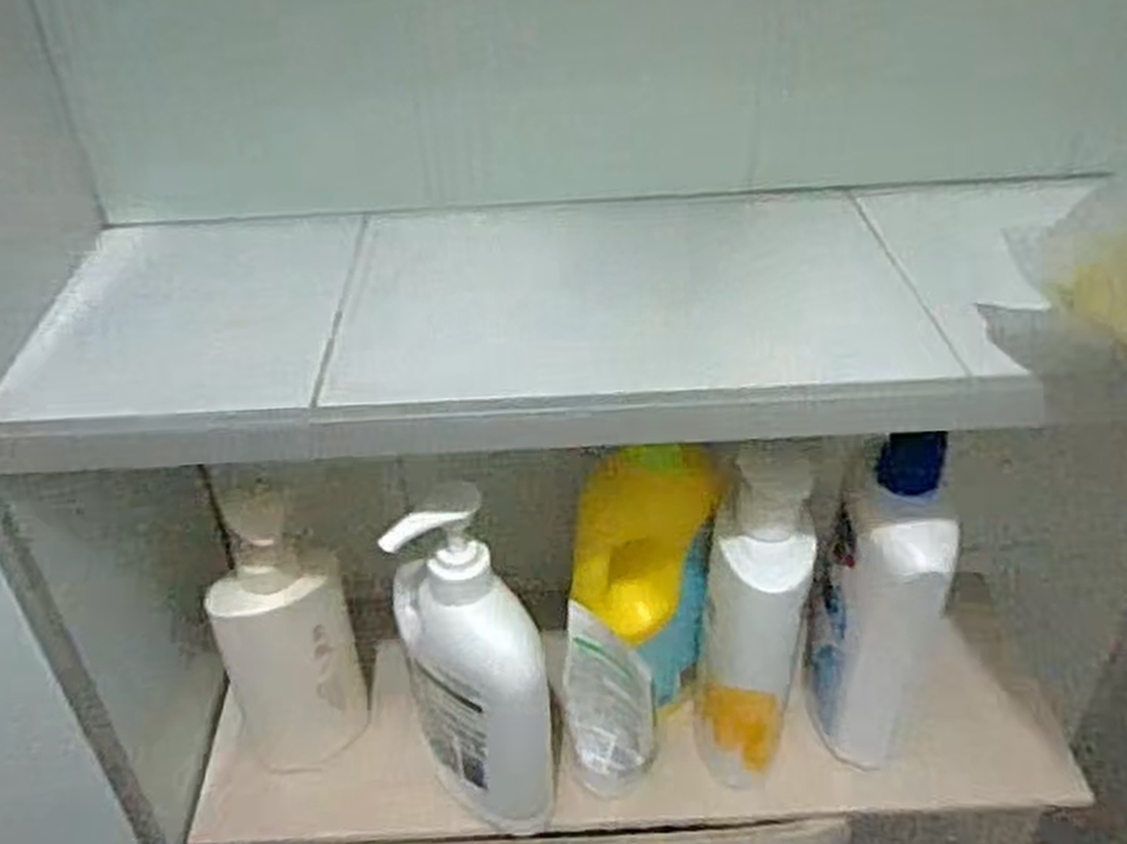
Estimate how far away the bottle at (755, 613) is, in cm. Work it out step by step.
Edges: (780, 444), (732, 785)
Physical size: about 21.9 cm
Apparent size = sqrt((780 - 732)^2 + (785 - 444)^2) = 344 px
Focal length: about 1010 px
Depth = focal length * physical size / apparent size = 1010 * 21.9 / 344 = 64.3 cm
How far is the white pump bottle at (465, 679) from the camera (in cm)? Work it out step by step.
Edges: (433, 488), (516, 834)
Physical size: about 21.4 cm
Apparent size = sqrt((516 - 433)^2 + (834 - 488)^2) = 356 px
Depth = focal length * physical size / apparent size = 1010 * 21.4 / 356 = 60.7 cm
